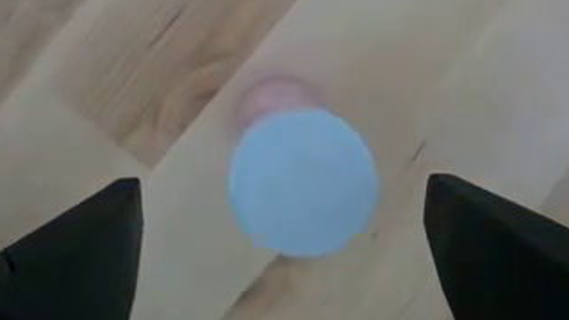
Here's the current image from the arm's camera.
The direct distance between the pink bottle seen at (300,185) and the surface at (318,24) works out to 68 mm.
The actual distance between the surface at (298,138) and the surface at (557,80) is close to 100 mm.
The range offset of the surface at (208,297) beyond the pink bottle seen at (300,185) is 74 mm.
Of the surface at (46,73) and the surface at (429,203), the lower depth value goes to the surface at (429,203).
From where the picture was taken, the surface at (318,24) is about 159 mm away.
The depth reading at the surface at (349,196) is 108 mm.
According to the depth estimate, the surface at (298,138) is 104 mm from the camera.
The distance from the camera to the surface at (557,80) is 169 mm.
